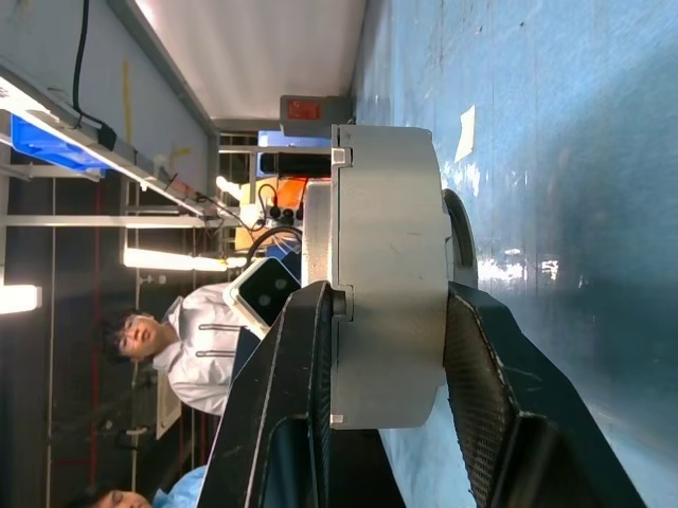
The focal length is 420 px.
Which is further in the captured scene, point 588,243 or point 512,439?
point 588,243

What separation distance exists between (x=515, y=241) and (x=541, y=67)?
6.7 centimetres

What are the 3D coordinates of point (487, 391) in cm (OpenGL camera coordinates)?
(2.5, -2.2, -6.8)

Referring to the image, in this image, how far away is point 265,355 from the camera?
2.82 inches

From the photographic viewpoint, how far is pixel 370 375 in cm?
9.4

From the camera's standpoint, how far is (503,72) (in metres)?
0.184

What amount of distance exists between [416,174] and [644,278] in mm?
63

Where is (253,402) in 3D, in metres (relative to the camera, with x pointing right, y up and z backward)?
(-0.012, -0.023, -0.064)

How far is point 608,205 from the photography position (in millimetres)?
115

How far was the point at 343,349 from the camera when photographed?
91 millimetres

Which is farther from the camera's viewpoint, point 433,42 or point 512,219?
point 433,42

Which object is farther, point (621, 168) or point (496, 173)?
point (496, 173)

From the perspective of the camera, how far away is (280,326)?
7.5 cm

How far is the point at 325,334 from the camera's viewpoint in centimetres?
7.9

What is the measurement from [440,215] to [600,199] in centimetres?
5.8

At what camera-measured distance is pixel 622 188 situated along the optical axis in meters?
0.110

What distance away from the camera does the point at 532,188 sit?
0.516 feet

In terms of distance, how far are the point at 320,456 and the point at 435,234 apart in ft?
0.169

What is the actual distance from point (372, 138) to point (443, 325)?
0.052 m

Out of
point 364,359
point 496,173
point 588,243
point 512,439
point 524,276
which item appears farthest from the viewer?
point 496,173

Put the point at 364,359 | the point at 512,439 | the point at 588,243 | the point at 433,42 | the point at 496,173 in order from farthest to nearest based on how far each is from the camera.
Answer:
the point at 433,42
the point at 496,173
the point at 588,243
the point at 364,359
the point at 512,439

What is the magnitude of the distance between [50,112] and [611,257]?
2.072 feet

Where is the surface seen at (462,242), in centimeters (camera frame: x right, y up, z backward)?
(3.4, 0.3, -11.2)
